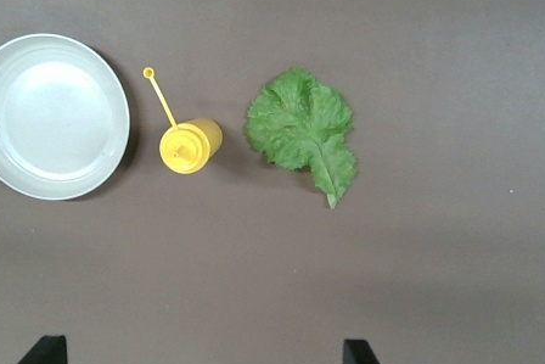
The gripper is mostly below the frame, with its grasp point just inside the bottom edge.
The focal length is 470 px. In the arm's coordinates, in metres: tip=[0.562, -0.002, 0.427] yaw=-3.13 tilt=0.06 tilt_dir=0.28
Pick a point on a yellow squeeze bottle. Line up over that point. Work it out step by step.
Yellow squeeze bottle: at (189, 145)
Spot straight below the gripper: (247, 181)
Offset right in the image ≈ -0.048 m
Offset up in the image ≈ 0.055 m
Image right, in the arm's axes = (cos(yaw), sin(yaw)) = (cos(-3.13), sin(-3.13)) = (-1.000, -0.012)
Image up, in the arm's axes = (-sin(yaw), cos(yaw)) = (0.012, -1.000)
Move = offset right × image right + offset up × image up = -0.048 × (-1.000, -0.012) + 0.055 × (0.012, -1.000) = (0.049, -0.054) m
Goal = tip + move = (0.562, -0.002) + (0.049, -0.054) = (0.611, -0.056) m
Length of the move = √(0.049² + (-0.054)²) = 0.073 m
Lined up to begin with (within 0.02 m)? 0.073 ≥ 0.02, so no
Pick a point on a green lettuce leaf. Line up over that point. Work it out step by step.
Green lettuce leaf: at (305, 128)
Spot straight below the gripper: (247, 181)
Offset right in the image ≈ 0.070 m
Offset up in the image ≈ 0.065 m
Image right, in the arm's axes = (cos(yaw), sin(yaw)) = (cos(-3.13), sin(-3.13)) = (-1.000, -0.012)
Image up, in the arm's axes = (-sin(yaw), cos(yaw)) = (0.012, -1.000)
Move = offset right × image right + offset up × image up = 0.070 × (-1.000, -0.012) + 0.065 × (0.012, -1.000) = (-0.069, -0.066) m
Goal = tip + move = (0.562, -0.002) + (-0.069, -0.066) = (0.493, -0.068) m
Length of the move = √((-0.069)² + (-0.066)²) = 0.095 m
Lined up to begin with (within 0.02 m)? 0.095 ≥ 0.02, so no
